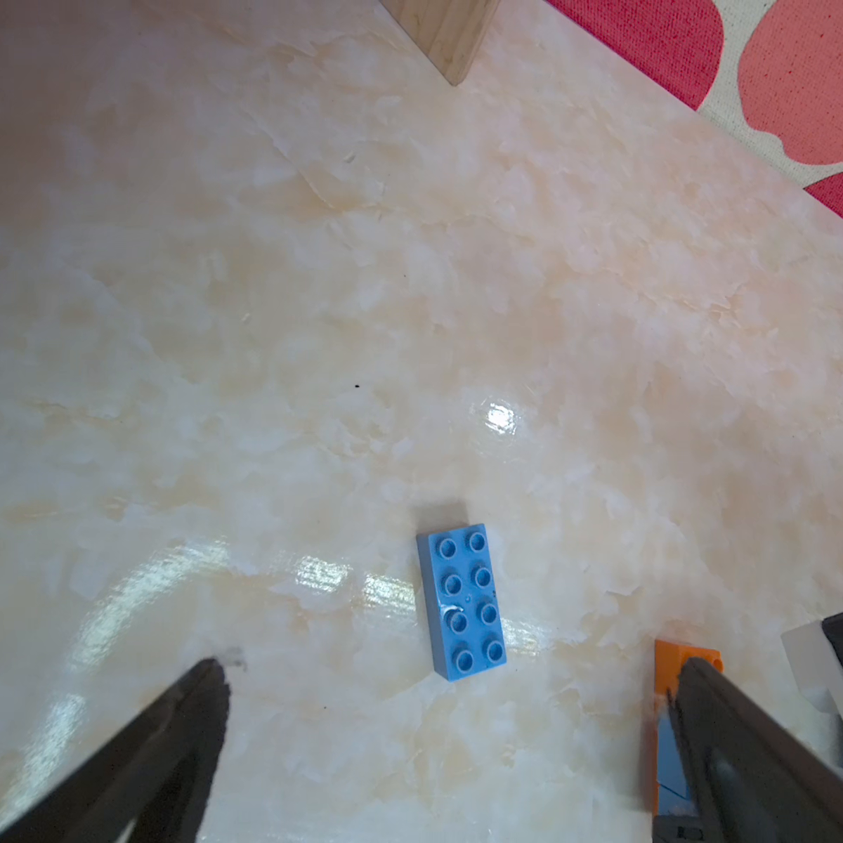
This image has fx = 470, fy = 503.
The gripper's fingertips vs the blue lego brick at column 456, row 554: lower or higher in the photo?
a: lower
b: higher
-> a: lower
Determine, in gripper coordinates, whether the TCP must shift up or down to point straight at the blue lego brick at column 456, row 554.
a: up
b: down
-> b: down
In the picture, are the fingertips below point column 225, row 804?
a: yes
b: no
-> b: no
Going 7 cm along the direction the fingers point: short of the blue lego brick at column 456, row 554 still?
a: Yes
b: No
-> a: Yes
